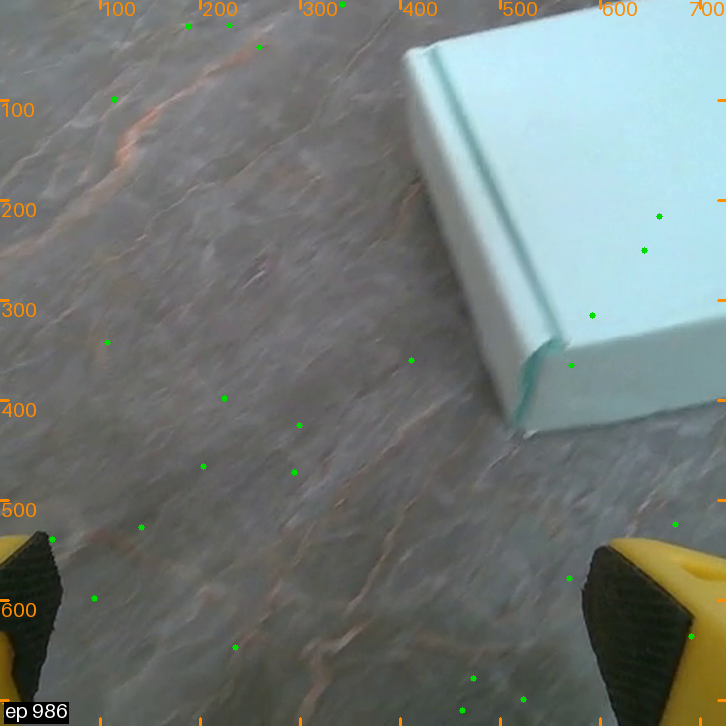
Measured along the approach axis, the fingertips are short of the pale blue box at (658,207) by 7.2 cm.
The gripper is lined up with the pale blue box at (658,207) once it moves 7.3 cm to the right and 3.3 cm up.
